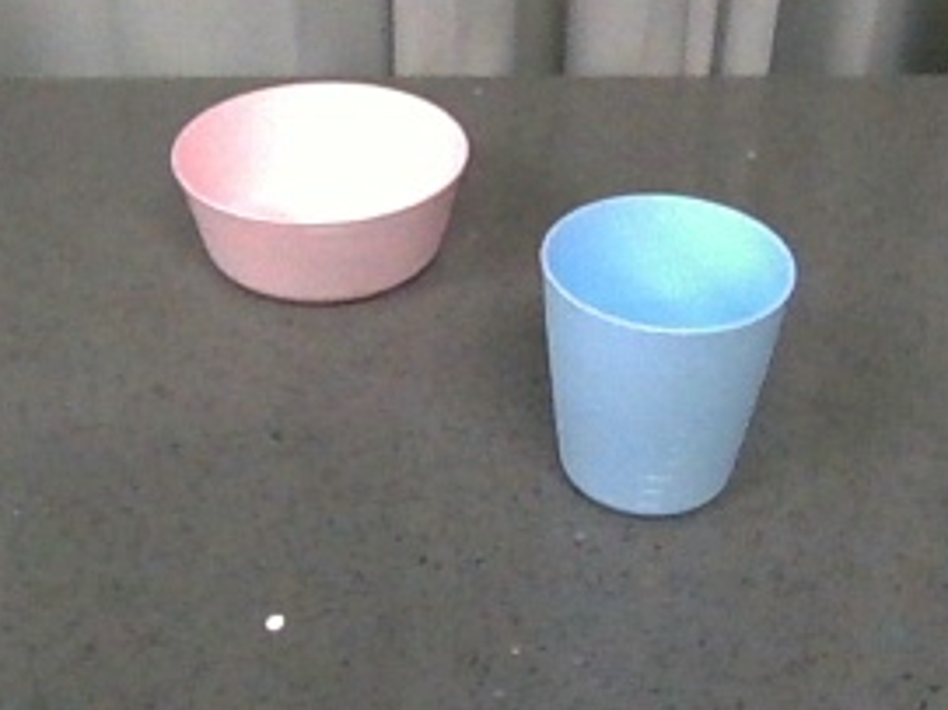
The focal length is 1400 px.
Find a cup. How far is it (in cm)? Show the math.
Position in the image: (666, 288)
Endpoints: (594, 499), (691, 195)
Apparent span = √((691 − 594)² + (499 − 195)²) = 319 px
True span ≈ 10.6 cm
Distance from the camera = focal length × true span / apparent span = 1400 × 10.6 / 319 = 46.5 cm
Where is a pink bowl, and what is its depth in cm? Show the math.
Position in the image: (316, 183)
Endpoints: (183, 190), (453, 190)
Apparent span = 453 − 183 = 270 px
True span ≈ 11.5 cm
Distance from the camera = focal length × true span / apparent span = 1400 × 11.5 / 270 = 59.6 cm
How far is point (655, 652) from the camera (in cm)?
40.8
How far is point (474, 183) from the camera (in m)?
0.663
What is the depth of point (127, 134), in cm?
71.1
